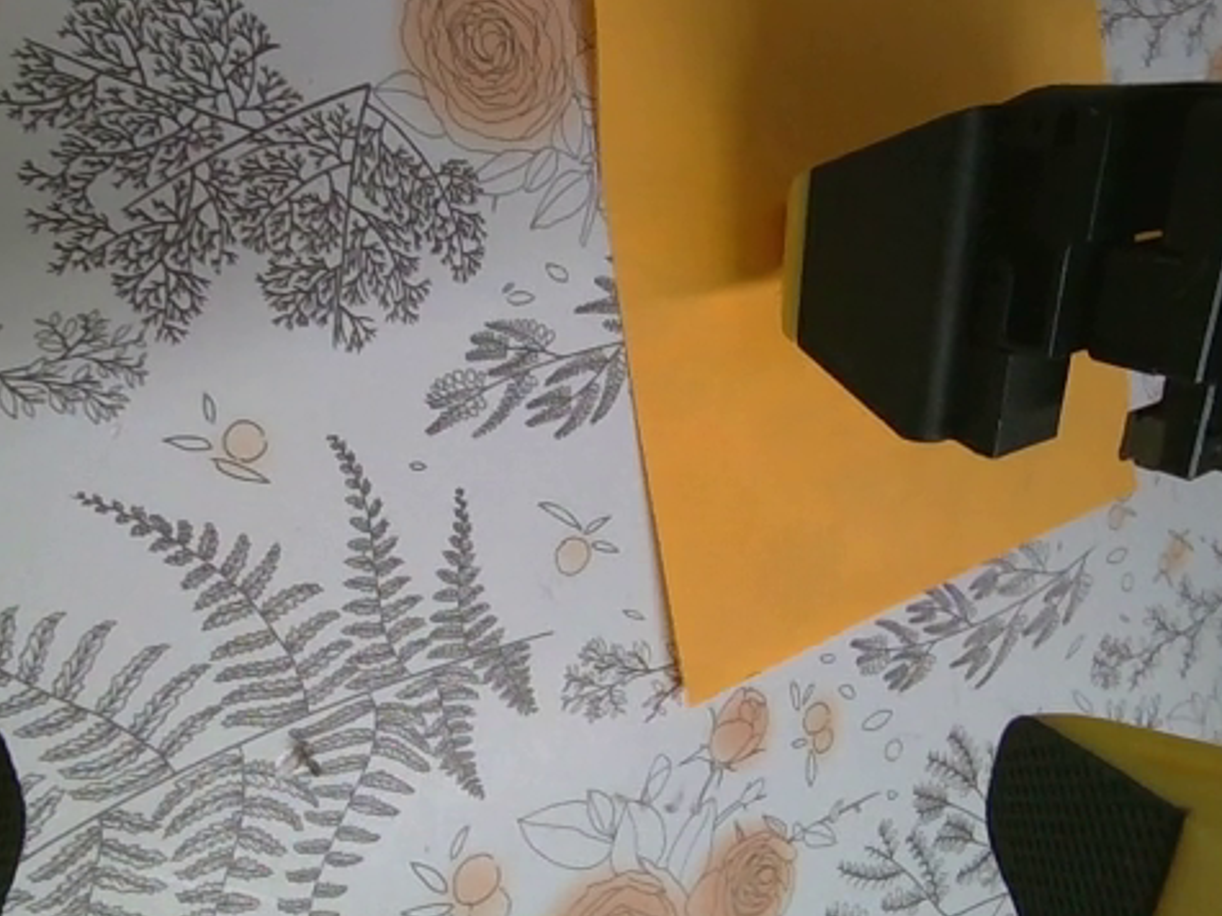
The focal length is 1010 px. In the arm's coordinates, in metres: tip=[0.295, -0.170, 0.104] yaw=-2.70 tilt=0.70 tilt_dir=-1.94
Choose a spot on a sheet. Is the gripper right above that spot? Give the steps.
Sheet: pixel (783, 65)
Where the gripper would land: (226, 608)
Gap right in the picture ~ 0.132 m
Gap up in the picture ~ 0.112 m
Picture right, in the arm's axes = (cos(yaw), sin(yaw)) = (cos(-2.70), sin(-2.70)) = (-0.904, -0.427)
Picture up, in the arm's axes = (-sin(yaw), cos(yaw)) = (0.427, -0.904)
Move = gap right * picture right + gap up * picture up = 0.132 * (-0.904, -0.427) + 0.112 * (0.427, -0.904) = (-0.072, -0.158) m
Target = tip + move = (0.295, -0.170) + (-0.072, -0.158) = (0.223, -0.328) m
Length of the move = sqrt((-0.072)**2 + (-0.158)**2) = 0.174 m
Lined up (within 0.02 m)? 0.174 >= 0.02, so no
